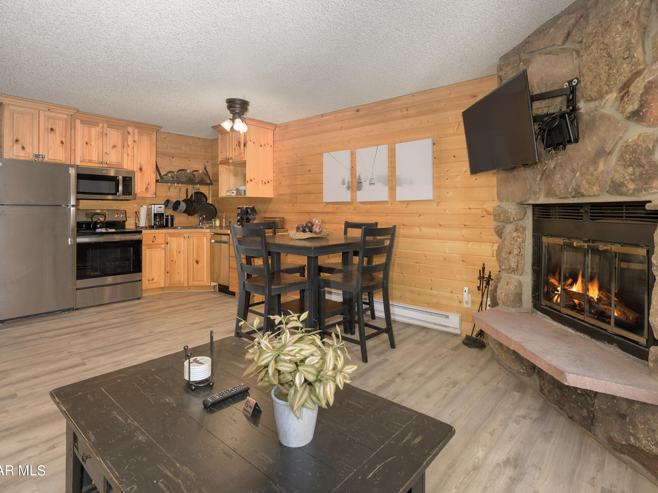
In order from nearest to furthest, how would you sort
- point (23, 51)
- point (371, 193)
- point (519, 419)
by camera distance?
point (519, 419), point (23, 51), point (371, 193)

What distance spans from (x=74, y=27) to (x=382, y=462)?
3177mm

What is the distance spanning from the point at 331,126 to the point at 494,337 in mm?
3134

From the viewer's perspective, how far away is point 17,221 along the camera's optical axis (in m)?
3.85

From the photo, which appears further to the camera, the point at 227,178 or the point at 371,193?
the point at 227,178

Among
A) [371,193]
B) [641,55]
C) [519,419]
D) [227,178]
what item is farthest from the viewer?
[227,178]

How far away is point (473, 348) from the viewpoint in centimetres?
305

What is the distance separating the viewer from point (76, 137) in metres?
4.56

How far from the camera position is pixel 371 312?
3.52 metres

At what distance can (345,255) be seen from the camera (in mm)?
3406

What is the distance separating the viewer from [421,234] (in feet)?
12.1

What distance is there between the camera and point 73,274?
4217mm

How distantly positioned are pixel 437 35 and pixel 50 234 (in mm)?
4274

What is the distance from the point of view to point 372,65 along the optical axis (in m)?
3.05

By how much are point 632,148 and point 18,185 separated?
5.08 meters

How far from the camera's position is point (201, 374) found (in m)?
1.38

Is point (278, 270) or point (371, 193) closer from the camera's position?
point (278, 270)

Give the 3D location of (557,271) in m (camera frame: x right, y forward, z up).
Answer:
(1.53, 2.36, -0.17)

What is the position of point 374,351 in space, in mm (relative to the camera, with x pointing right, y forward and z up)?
(382, 3000, -868)

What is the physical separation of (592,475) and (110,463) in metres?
1.88

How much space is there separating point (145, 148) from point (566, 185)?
16.9 feet

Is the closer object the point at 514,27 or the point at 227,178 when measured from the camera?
the point at 514,27

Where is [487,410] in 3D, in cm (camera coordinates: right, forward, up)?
(93, 208, -96)
